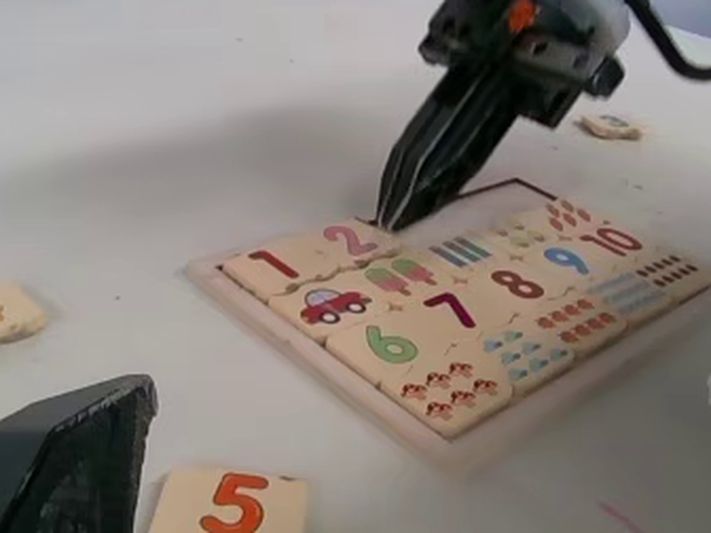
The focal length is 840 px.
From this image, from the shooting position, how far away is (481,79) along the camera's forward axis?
0.329 metres

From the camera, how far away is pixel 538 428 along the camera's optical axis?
0.253m

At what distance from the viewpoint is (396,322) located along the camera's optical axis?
11.24 inches

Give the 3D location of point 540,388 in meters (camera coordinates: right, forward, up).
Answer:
(0.060, 0.269, -0.039)

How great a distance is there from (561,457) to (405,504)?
0.055m

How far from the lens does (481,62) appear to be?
324 mm

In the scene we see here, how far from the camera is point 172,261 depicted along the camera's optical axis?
0.308 meters

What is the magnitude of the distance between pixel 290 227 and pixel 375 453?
0.441 ft

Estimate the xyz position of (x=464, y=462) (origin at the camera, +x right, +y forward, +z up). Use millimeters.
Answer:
(31, 234, -55)

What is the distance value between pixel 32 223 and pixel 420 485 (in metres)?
0.183

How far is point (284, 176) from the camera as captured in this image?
1.272 feet

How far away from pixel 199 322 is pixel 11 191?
0.378ft

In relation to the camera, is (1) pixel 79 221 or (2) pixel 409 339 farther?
(1) pixel 79 221

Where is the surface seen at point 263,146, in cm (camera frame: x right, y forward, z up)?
(-4.5, 41.4, 5.8)

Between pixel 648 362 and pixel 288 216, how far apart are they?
0.155m

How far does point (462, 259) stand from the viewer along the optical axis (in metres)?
0.333

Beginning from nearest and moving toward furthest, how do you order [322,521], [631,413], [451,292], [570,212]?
[322,521], [631,413], [451,292], [570,212]

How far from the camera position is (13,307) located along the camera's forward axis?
25.9 centimetres

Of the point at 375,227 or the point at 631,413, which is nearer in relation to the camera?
the point at 631,413

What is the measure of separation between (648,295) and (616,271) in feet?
0.059

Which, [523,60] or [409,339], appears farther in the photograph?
[523,60]

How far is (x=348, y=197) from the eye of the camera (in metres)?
0.376

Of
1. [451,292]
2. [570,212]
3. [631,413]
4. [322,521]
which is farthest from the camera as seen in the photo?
[570,212]
